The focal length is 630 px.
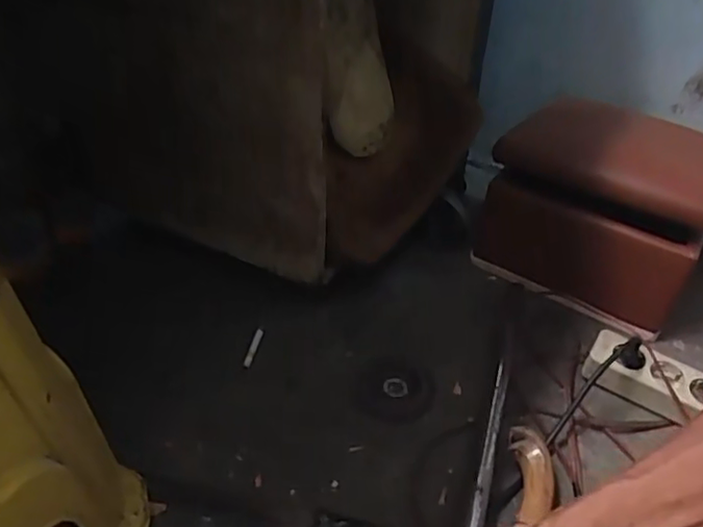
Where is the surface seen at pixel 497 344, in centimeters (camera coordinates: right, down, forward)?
(18.2, 10.1, 77.8)

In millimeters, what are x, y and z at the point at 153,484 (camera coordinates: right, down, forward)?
(-187, 210, 598)

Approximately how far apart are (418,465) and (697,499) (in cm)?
31.8

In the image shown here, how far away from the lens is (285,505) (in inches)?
23.44

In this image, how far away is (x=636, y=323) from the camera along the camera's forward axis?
811 mm

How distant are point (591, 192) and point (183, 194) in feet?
1.612

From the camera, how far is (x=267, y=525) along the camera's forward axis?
57.8 cm

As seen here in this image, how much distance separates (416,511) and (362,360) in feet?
0.631

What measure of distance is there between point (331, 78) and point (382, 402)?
14.47 inches

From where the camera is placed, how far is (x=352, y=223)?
80.3cm

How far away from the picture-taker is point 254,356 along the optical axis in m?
0.731

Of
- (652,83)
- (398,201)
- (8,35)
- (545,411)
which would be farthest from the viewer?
(652,83)

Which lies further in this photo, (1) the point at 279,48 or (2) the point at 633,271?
(2) the point at 633,271

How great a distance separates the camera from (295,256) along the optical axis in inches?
29.00

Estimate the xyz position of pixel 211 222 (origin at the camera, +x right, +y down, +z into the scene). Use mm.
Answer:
(-161, -47, 727)

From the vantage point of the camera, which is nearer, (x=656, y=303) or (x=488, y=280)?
(x=656, y=303)

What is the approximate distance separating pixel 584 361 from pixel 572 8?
0.569 meters

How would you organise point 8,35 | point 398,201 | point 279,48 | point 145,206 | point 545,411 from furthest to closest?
point 398,201 → point 145,206 → point 545,411 → point 8,35 → point 279,48

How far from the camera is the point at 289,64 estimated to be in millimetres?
594

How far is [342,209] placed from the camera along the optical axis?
787 mm

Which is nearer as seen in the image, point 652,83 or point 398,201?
point 398,201

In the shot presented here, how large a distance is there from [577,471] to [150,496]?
427mm

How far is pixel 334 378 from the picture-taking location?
719mm
